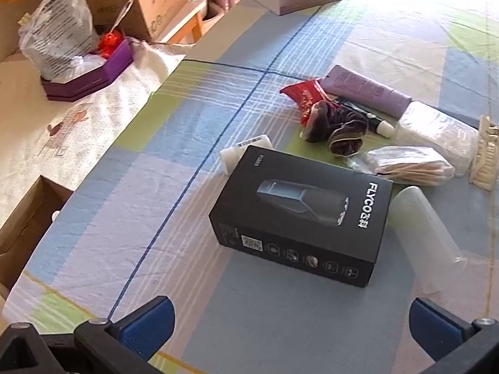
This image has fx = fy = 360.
Input: State whether the black shaver box located at (x=311, y=216) lies to the right or left of the brown box located at (x=5, y=259) as seen in the image.
Output: Right.
Input: If the robot picked up the brown box located at (x=5, y=259), which horizontal direction would it need to carry it to reach the purple pouch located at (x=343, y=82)?
Output: Right.
Input: Considering only the vertical axis of the image, is the black shaver box located at (x=311, y=216) down or up from the purple pouch?
Output: Down.
